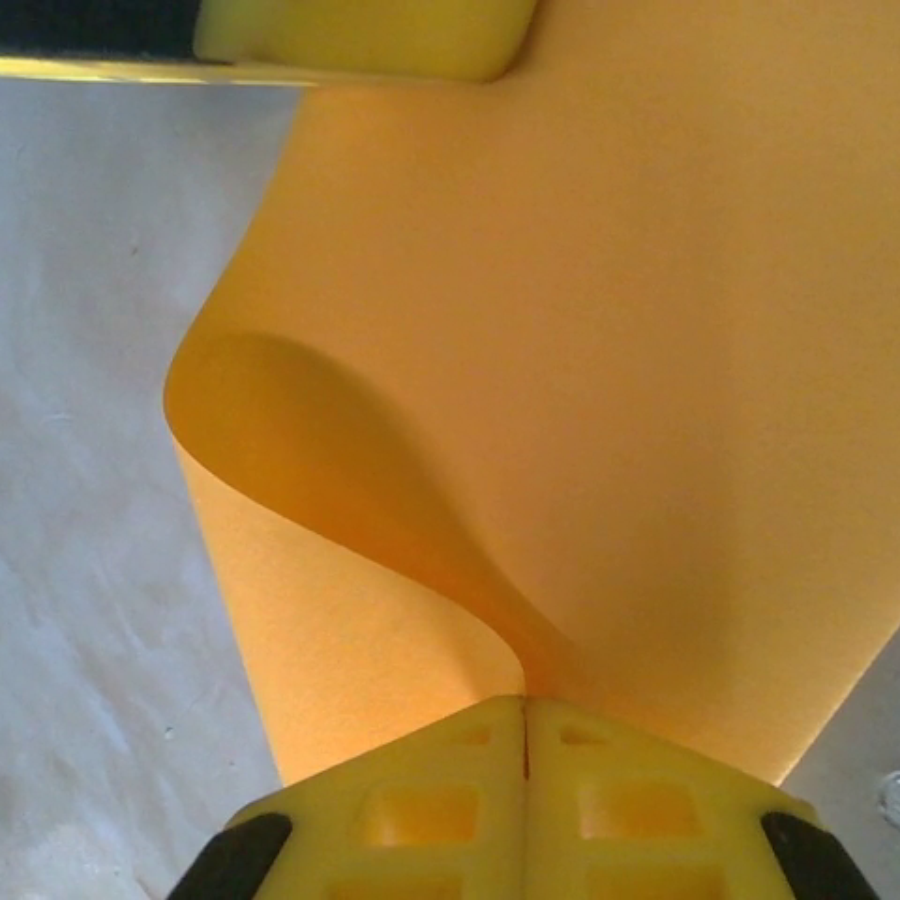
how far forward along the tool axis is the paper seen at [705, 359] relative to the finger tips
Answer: 0.008 metres
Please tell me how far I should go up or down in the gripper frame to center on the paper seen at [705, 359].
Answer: up by 0.047 metres
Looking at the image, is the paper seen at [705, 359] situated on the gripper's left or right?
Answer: right
